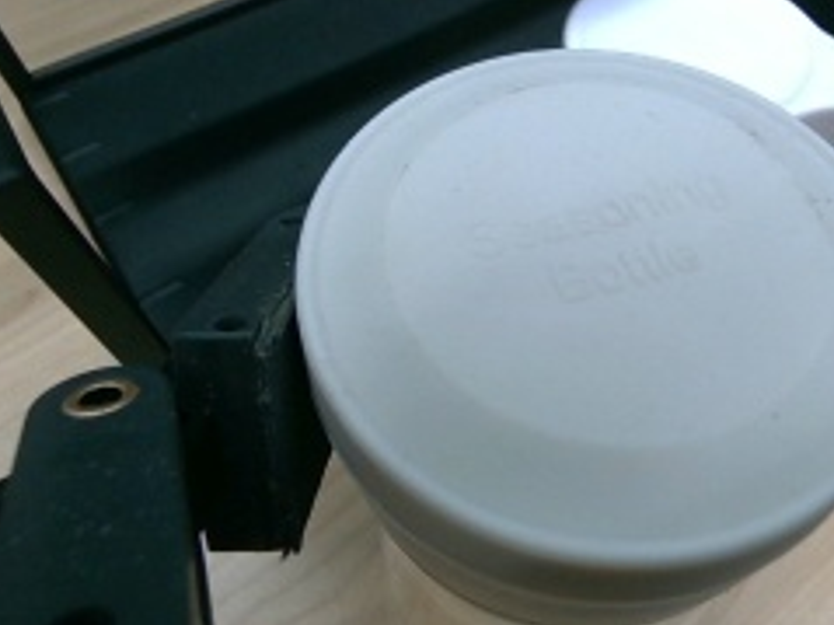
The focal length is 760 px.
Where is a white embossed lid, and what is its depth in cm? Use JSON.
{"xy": [605, 305], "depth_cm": 7.2}
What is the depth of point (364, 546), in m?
0.23
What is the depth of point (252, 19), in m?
0.36
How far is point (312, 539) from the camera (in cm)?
23.1
